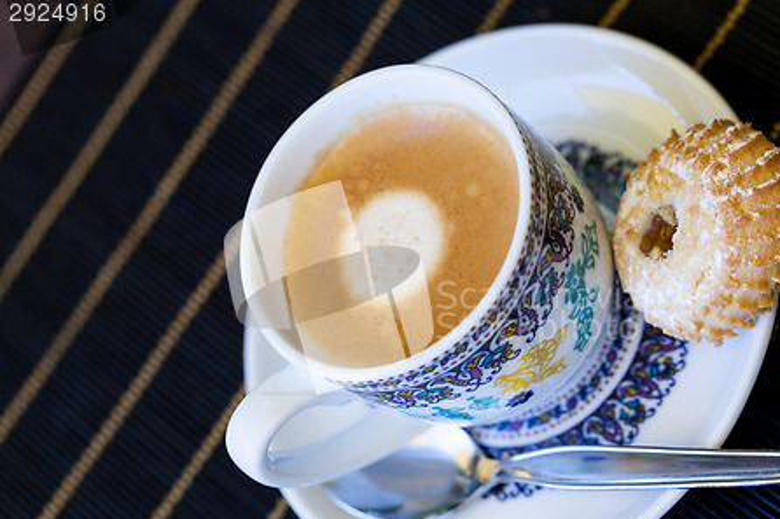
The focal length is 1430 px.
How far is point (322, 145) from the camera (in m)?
0.321
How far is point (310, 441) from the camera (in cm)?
33.0
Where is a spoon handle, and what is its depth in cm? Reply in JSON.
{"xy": [660, 467], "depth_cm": 31.5}
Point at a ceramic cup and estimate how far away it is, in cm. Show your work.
Pixel: (460, 362)
Opposite edges: (243, 470), (569, 166)
Span in the image = sqrt((569 - 243)**2 + (470 - 166)**2) = 446 px
Physical span ~ 9.5 cm
Depth = focal length * physical span / span in the image = 1430 * 9.5 / 446 = 30.5 cm
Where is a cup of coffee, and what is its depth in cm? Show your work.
Pixel: (411, 271)
Opposite edges: (261, 481), (523, 121)
Span in the image = sqrt((523 - 261)**2 + (481 - 121)**2) = 445 px
Physical span ~ 9.8 cm
Depth = focal length * physical span / span in the image = 1430 * 9.8 / 445 = 31.5 cm
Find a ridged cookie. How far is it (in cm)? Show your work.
Pixel: (709, 231)
Opposite edges: (675, 336), (744, 124)
Span in the image = sqrt((744 - 675)**2 + (336 - 124)**2) = 223 px
Physical span ~ 4.8 cm
Depth = focal length * physical span / span in the image = 1430 * 4.8 / 223 = 30.8 cm
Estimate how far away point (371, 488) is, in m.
0.345
